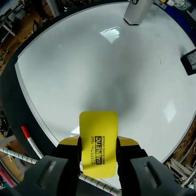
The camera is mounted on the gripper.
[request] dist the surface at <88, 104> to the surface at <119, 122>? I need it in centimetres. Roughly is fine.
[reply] 7 cm
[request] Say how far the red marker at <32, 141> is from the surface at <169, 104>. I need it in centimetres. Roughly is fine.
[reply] 38 cm
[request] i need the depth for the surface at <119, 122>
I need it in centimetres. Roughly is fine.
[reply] 17 cm
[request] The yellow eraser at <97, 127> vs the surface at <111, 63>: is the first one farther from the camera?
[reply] No
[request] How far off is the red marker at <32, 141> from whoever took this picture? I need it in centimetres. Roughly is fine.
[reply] 16 cm
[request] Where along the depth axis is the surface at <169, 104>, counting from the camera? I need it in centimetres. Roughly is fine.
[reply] 17 cm
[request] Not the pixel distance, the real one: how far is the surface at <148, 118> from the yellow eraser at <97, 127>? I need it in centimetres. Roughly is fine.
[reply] 14 cm
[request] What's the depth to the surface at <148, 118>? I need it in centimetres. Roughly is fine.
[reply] 17 cm
